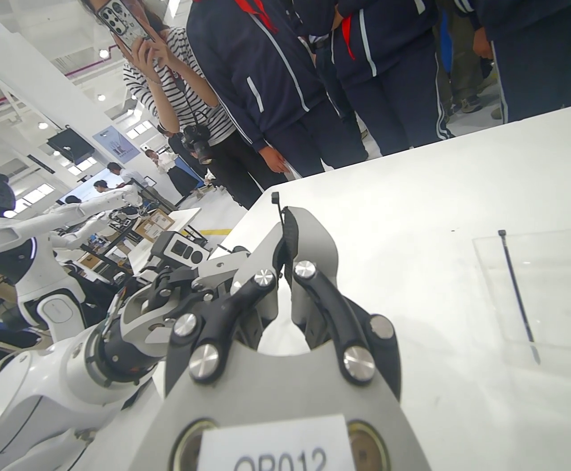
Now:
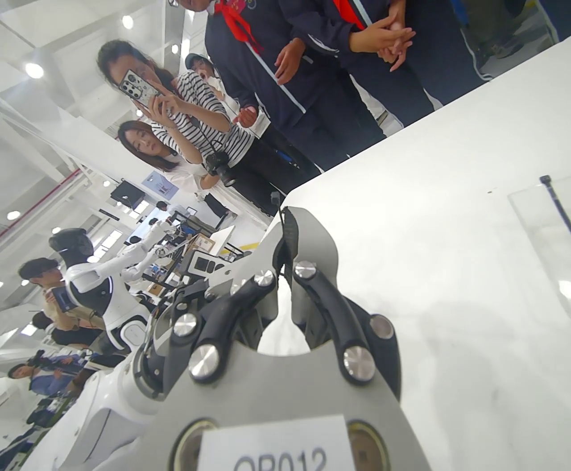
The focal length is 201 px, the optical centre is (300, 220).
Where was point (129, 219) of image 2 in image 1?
[67, 175]
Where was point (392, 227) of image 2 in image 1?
[368, 243]
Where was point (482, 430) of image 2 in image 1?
[423, 429]
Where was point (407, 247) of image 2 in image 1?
[379, 264]
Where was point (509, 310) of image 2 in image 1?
[455, 332]
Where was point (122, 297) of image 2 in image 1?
[46, 265]
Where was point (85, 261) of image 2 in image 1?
[2, 215]
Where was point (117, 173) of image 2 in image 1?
[61, 117]
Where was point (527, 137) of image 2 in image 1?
[488, 192]
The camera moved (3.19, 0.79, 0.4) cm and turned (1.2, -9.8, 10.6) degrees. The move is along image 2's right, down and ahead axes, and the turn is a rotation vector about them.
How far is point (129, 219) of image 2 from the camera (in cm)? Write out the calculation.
Match in image 1: (67, 175)
Lens distortion: small
Corrected for the turn = (67, 175) rotated by (-1.2, 9.8, -10.6) degrees = (132, 220)
Disparity in x = 132 - 129 = 3 px, too small to triangulate
Depth by eye ≈ 388.5 cm
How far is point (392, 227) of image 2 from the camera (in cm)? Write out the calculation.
Match in image 1: (368, 243)
Lens distortion: small
Corrected for the turn = (368, 243) rotated by (-1.2, 9.8, -10.6) degrees = (413, 232)
Disparity in x = 413 - 392 = 21 px
Pixels from centre = 413 - 300 = 113 px
Depth = (focal length * move right - pixels from centre * move ahead) / disparity = (201 * 3.19 - 113 * 0.4) / 21 = (641.19 - 45.2) / 21 = 595.99 / 21 = 28.4 cm
